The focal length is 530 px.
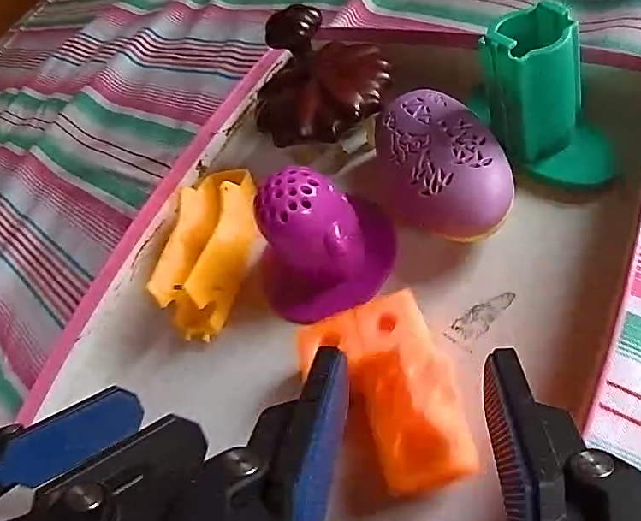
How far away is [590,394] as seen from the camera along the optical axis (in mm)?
121

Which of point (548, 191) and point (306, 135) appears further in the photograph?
point (306, 135)

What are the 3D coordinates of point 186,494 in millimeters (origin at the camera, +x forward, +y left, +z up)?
(77, 22, -37)

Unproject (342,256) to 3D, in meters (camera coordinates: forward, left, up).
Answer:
(0.186, -0.008, 0.001)

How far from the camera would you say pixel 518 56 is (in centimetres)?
16.6

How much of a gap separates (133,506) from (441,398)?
9.1 cm

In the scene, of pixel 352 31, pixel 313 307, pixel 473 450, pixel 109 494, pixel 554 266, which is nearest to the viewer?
pixel 109 494

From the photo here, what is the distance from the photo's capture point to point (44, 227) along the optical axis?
31.8cm

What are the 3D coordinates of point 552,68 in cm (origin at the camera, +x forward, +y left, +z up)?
(15.5, -7.6, 6.4)

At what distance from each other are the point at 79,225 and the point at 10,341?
0.272ft

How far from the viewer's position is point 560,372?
149mm

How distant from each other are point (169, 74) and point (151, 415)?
0.827 ft

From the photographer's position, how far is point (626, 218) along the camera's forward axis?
6.36 inches

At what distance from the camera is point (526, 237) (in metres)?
0.18

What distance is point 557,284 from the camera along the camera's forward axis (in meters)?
0.16

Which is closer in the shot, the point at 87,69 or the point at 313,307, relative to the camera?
the point at 313,307

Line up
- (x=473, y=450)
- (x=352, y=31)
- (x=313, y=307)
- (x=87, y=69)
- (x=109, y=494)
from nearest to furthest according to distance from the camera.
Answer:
(x=109, y=494)
(x=473, y=450)
(x=313, y=307)
(x=352, y=31)
(x=87, y=69)

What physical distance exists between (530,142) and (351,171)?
0.262 feet

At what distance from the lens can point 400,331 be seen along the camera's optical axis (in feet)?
0.51

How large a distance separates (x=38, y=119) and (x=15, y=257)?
6.98 inches

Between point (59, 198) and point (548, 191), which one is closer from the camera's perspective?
point (548, 191)

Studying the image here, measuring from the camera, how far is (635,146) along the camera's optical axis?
0.17 meters

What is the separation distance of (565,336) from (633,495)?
96 millimetres
